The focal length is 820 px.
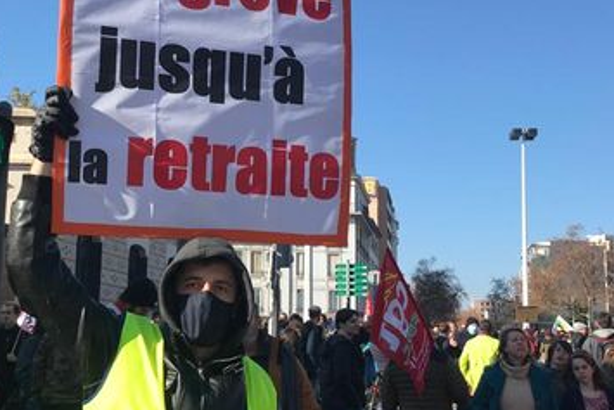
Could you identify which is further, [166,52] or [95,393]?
[166,52]

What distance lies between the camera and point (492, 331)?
42.4 ft

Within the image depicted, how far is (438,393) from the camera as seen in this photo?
24.0ft

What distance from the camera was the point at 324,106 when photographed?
346 cm

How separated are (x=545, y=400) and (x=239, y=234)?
3922 millimetres

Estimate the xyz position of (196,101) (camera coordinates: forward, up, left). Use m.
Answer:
(3.16, 0.40, 0.43)

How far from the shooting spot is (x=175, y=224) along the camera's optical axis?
3005mm

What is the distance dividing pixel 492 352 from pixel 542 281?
69.0 metres

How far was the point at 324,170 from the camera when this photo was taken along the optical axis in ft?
11.1

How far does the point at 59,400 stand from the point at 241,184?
4.40 m

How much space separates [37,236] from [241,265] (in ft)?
1.89

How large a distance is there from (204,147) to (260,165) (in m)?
0.24

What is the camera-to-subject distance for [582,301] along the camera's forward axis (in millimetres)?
69959

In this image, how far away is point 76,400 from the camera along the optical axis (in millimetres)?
6825

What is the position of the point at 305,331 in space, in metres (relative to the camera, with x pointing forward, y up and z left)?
(15.45, -2.38, 0.04)

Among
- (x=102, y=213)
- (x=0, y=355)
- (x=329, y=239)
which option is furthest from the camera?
(x=0, y=355)

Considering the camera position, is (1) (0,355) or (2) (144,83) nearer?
(2) (144,83)

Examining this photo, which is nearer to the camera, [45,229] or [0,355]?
[45,229]

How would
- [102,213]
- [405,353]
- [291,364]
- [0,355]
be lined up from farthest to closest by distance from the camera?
[0,355], [405,353], [291,364], [102,213]

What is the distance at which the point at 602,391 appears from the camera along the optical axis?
6.77 metres

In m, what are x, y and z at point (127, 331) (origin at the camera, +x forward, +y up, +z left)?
(2.20, -0.35, 0.49)

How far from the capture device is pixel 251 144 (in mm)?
3242

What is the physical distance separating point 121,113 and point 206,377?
120 centimetres
